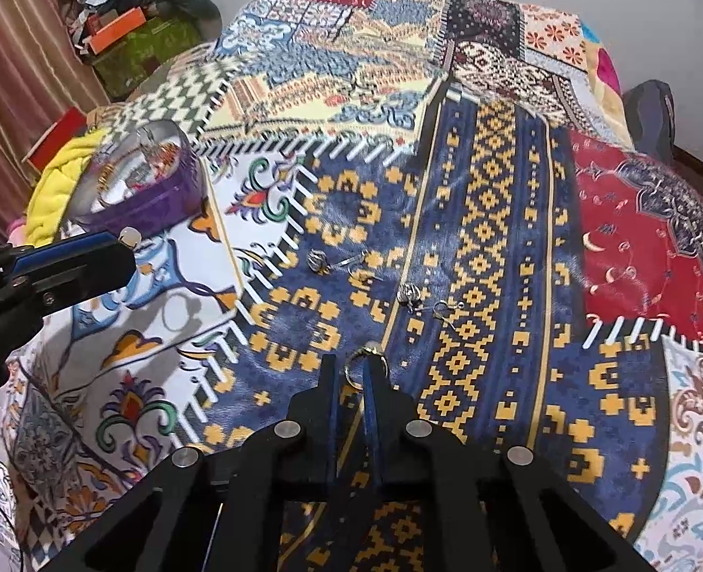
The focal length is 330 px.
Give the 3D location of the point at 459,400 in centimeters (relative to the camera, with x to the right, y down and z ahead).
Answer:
(4.1, 4.3, 11.4)

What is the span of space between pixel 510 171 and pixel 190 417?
0.661 ft

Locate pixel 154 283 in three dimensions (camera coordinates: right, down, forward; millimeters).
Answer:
(-108, -2, 156)

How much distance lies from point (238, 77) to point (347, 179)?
0.523 ft

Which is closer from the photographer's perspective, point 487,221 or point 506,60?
point 487,221

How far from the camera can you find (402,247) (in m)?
0.164

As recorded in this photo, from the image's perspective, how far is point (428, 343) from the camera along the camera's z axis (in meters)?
0.141

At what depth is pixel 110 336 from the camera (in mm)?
144

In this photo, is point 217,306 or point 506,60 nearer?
point 217,306

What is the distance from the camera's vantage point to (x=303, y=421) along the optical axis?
0.276ft

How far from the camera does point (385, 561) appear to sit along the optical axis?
0.266ft

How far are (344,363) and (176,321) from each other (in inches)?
3.41

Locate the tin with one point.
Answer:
(144, 195)

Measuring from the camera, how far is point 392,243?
0.165 m

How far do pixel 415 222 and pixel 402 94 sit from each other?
9.7cm

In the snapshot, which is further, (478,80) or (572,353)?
(478,80)

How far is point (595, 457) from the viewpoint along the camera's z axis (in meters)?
0.068

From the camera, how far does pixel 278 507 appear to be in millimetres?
60
